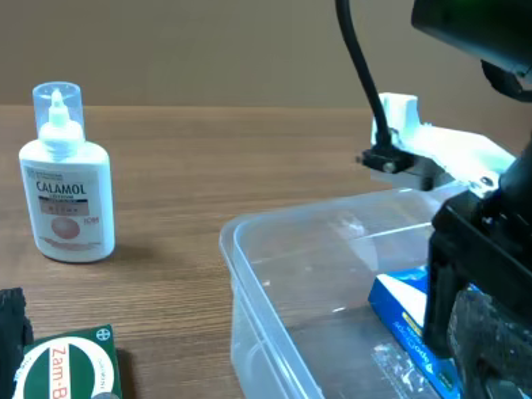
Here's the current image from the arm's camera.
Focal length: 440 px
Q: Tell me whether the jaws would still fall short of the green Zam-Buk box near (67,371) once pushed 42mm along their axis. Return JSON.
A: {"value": true}
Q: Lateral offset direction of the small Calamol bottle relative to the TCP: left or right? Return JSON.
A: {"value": "left"}
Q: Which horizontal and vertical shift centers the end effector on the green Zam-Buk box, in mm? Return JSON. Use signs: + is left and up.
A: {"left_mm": 93, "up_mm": -136}
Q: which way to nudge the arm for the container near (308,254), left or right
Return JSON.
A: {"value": "right"}
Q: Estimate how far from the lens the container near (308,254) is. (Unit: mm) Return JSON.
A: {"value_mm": 291}
